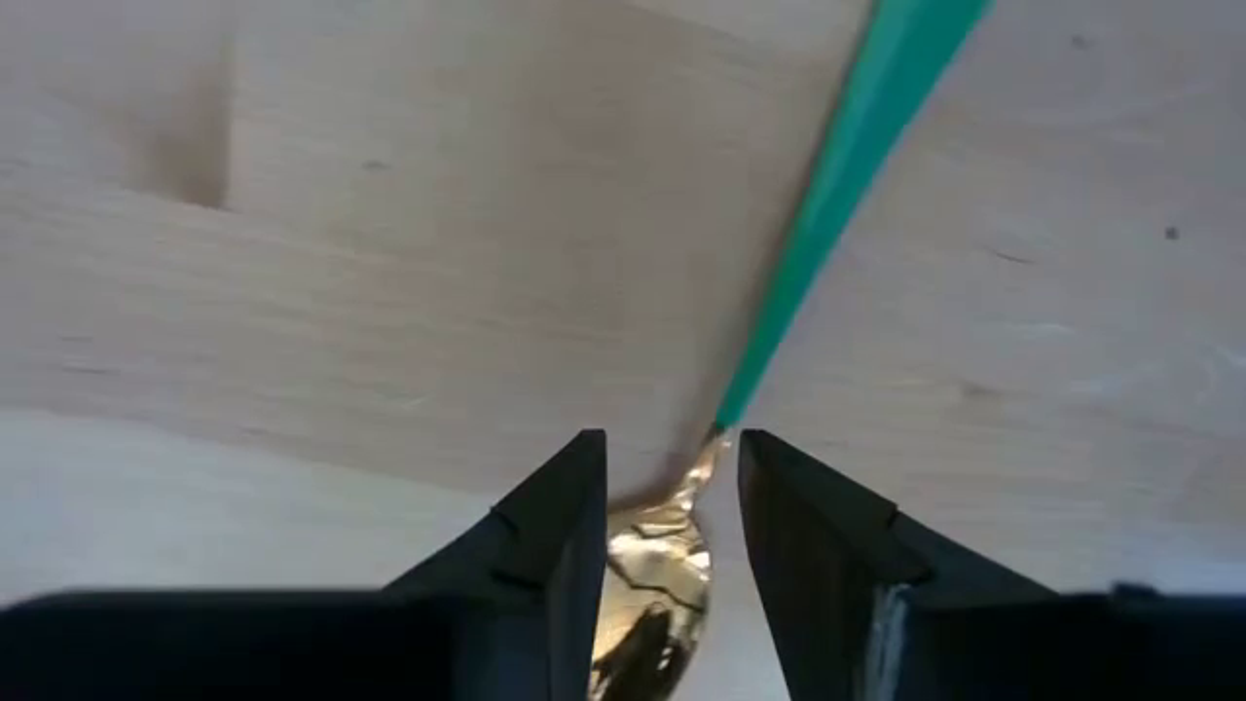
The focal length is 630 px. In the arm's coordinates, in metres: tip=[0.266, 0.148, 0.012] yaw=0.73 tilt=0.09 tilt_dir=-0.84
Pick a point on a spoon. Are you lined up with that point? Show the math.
Spoon: at (818, 215)
Spot straight below the gripper: (675, 405)
Offset right in the image ≈ 0.025 m
Offset up in the image ≈ 0.037 m
Image right, in the arm's axes = (cos(yaw), sin(yaw)) = (cos(0.73), sin(0.73)) = (0.745, 0.667)
Image up, in the arm's axes = (-sin(yaw), cos(yaw)) = (-0.667, 0.745)
Move = offset right × image right + offset up × image up = 0.025 × (0.745, 0.667) + 0.037 × (-0.667, 0.745) = (-0.006, 0.044) m
New position = tip + move = (0.266, 0.148) + (-0.006, 0.044) = (0.260, 0.192) m
Distance to move = √((-0.006)² + 0.044²) = 0.044 m
Lined up (within 0.02 m)? 0.044 ≥ 0.02, so no
